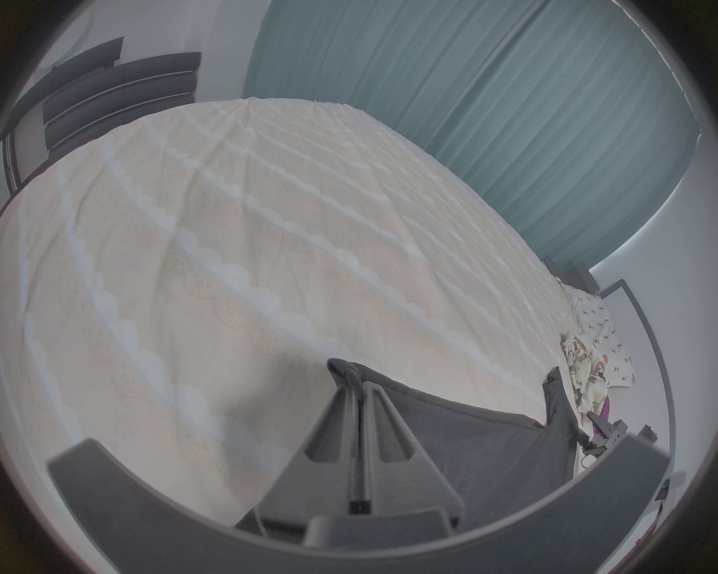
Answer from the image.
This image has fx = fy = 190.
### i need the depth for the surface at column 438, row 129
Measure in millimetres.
Approximately 966 mm.

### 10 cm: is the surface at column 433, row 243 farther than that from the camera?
yes

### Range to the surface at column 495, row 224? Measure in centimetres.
The camera is 64.4 cm from the surface at column 495, row 224.

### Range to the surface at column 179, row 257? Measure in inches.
It's roughly 4.3 in from the lens.

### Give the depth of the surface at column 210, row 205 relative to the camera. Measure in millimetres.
Roughly 146 mm.

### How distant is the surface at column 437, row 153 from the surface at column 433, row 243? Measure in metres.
It comes to 1.206 m.

